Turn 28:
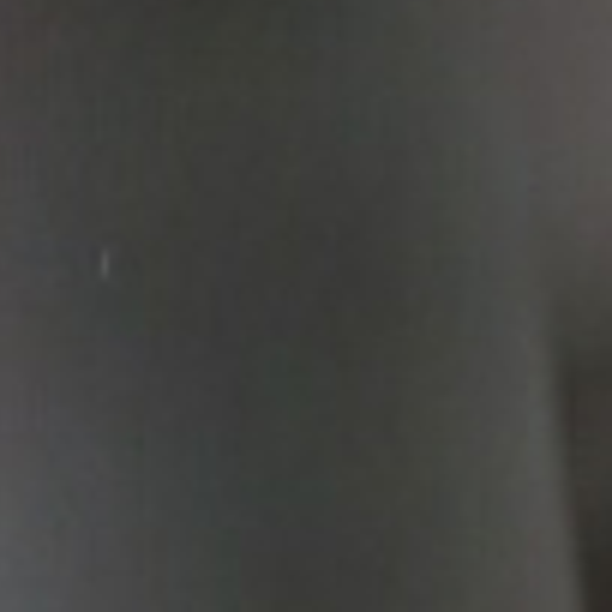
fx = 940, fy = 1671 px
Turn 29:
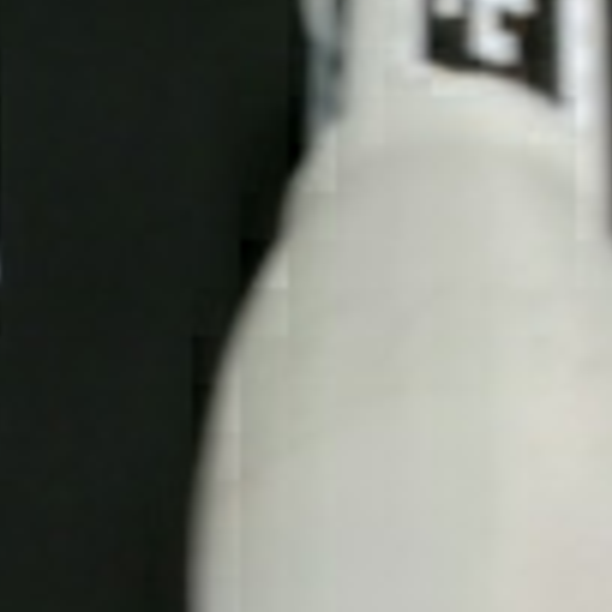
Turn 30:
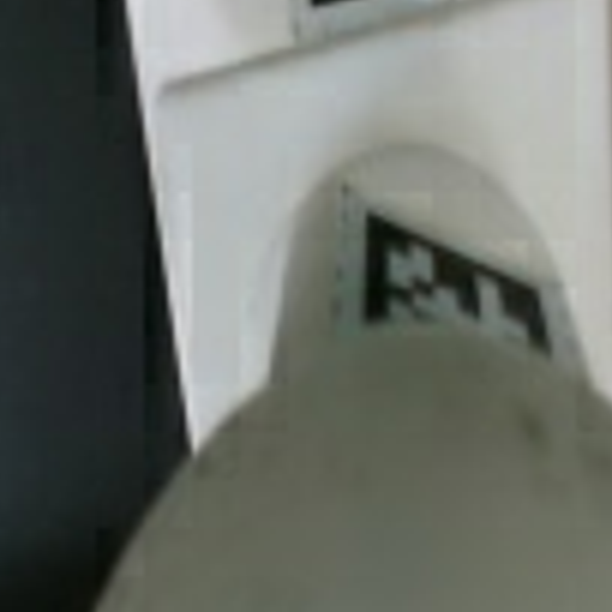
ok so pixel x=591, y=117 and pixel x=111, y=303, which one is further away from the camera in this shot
Pixel x=111, y=303.
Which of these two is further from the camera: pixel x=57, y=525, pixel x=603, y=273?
Pixel x=57, y=525.
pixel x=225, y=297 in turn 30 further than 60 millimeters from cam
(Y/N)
Y.
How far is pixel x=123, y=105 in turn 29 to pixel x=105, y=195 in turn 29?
Roughly 10 millimeters.
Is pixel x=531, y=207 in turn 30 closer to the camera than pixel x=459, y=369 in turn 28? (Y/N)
Y.
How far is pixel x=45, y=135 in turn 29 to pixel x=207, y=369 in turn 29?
Roughly 39 millimeters.
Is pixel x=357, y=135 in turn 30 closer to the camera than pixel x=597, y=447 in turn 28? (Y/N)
Y.
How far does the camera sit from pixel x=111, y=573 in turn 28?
Roughly 151 millimeters.
